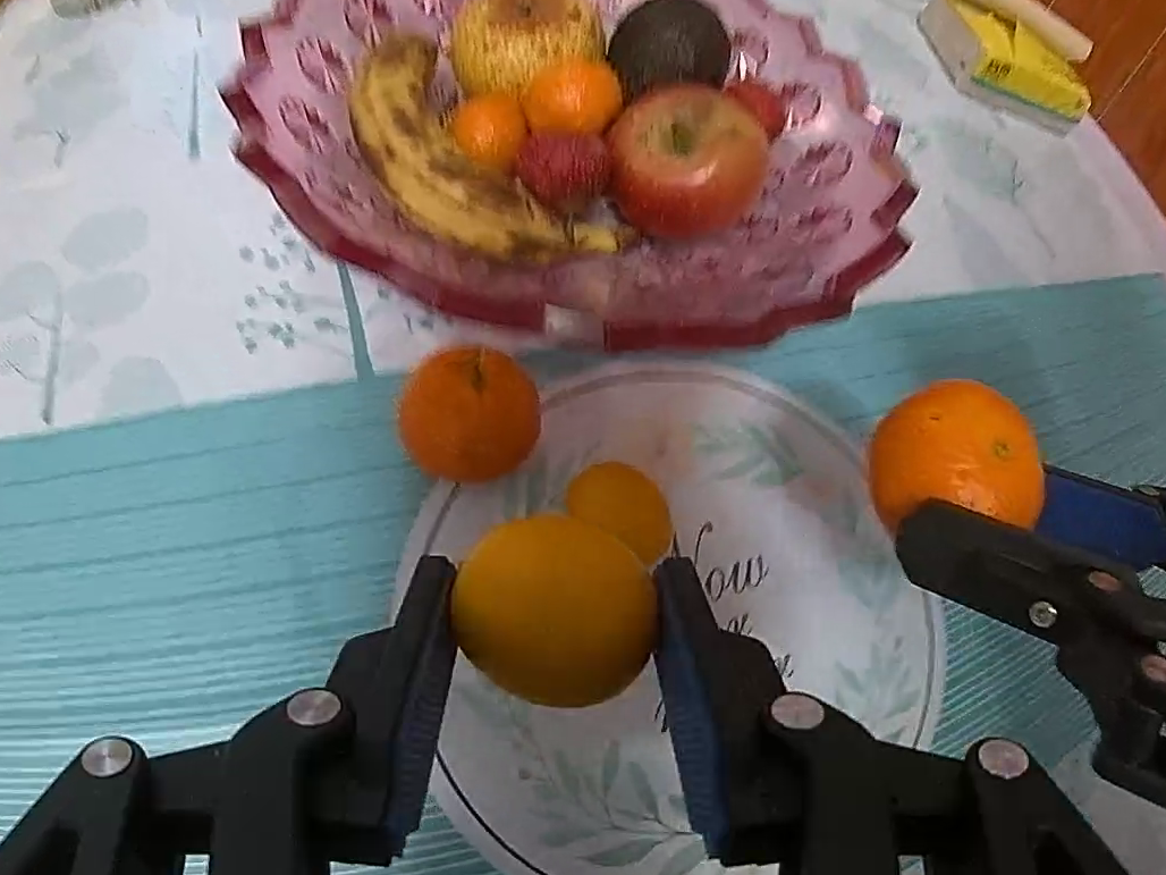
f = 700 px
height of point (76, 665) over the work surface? 0.000 m
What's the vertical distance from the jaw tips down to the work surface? 0.091 m
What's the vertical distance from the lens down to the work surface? 0.221 m
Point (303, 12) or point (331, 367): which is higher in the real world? point (303, 12)
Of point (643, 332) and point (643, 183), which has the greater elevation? point (643, 332)
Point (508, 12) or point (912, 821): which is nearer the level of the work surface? point (508, 12)
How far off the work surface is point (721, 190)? 0.050 m
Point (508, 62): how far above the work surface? 0.049 m
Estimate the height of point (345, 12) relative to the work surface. 0.050 m
